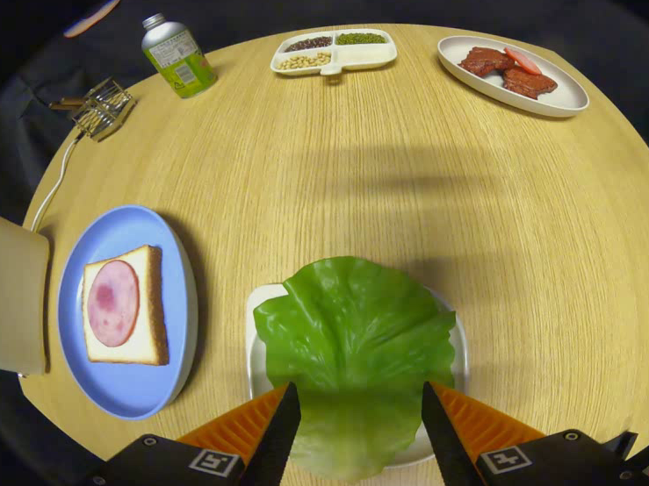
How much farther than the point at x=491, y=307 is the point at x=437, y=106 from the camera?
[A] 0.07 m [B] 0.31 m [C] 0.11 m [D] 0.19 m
A
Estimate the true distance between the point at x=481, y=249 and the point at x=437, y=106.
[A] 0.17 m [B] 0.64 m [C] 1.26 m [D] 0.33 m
A
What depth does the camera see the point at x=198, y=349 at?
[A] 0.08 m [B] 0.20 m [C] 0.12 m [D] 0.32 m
B
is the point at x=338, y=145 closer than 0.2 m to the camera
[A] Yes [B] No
B
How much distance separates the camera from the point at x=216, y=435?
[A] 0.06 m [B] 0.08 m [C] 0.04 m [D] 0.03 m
B
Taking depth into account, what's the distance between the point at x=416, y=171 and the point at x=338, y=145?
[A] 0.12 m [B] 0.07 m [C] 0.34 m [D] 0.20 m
B
